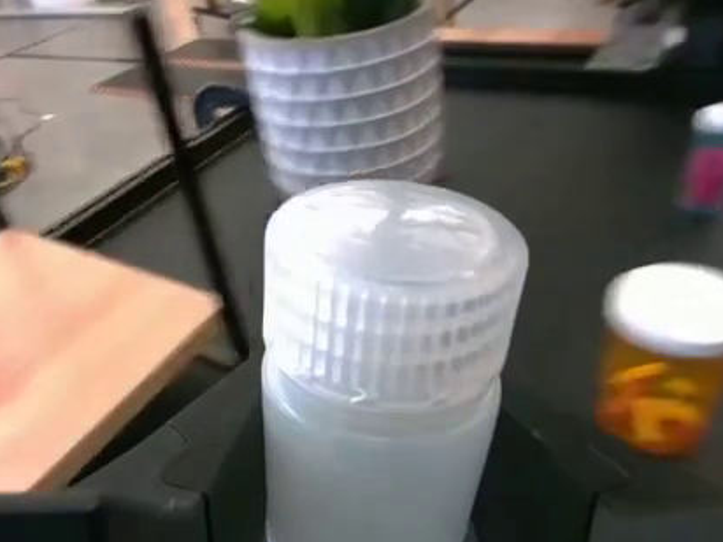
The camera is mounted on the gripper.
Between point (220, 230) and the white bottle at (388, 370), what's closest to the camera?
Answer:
the white bottle at (388, 370)
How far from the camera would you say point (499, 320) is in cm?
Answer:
7.1 cm
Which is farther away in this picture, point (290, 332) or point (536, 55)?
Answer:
point (536, 55)
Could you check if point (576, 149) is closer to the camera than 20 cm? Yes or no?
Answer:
no
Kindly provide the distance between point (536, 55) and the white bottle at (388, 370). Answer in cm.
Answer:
58.1 cm
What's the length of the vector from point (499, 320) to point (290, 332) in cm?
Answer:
2.6 cm
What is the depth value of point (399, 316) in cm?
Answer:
6.4 cm
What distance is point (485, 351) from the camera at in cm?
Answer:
7.1 cm
